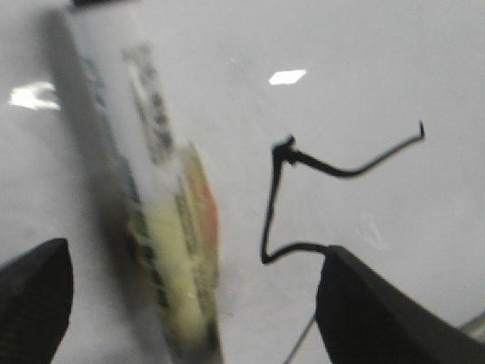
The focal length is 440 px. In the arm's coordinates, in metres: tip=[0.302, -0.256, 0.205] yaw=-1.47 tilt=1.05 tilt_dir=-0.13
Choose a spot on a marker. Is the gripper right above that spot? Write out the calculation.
Marker: pixel (169, 197)
Going straight down, the gripper lands at: (195, 274)
Offset right in the image ≈ -0.016 m
Offset up in the image ≈ 0.008 m
Image right, in the arm's axes = (cos(yaw), sin(yaw)) = (cos(-1.47), sin(-1.47)) = (0.101, -0.995)
Image up, in the arm's axes = (-sin(yaw), cos(yaw)) = (0.995, 0.101)
Move = offset right × image right + offset up × image up = -0.016 × (0.101, -0.995) + 0.008 × (0.995, 0.101) = (0.006, 0.017) m
Target = tip + move = (0.302, -0.256) + (0.006, 0.017) = (0.308, -0.239) m
Distance to move = √(0.006² + 0.017²) = 0.018 m
Lined up (within 0.02 m)? 0.018 < 0.02, so yes
